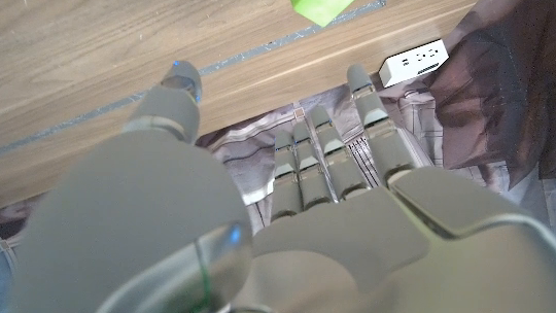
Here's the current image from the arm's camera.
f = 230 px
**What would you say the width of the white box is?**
69 mm.

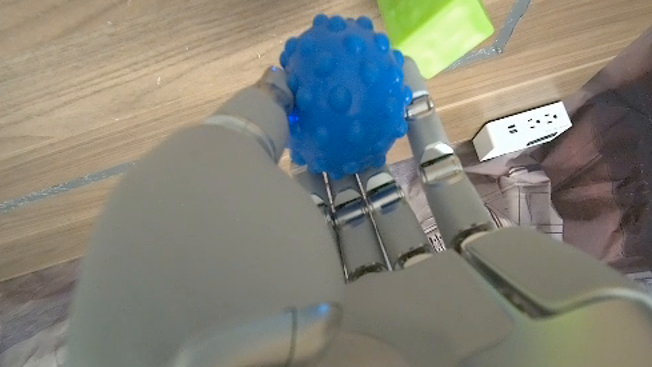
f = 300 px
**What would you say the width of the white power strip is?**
59 mm.

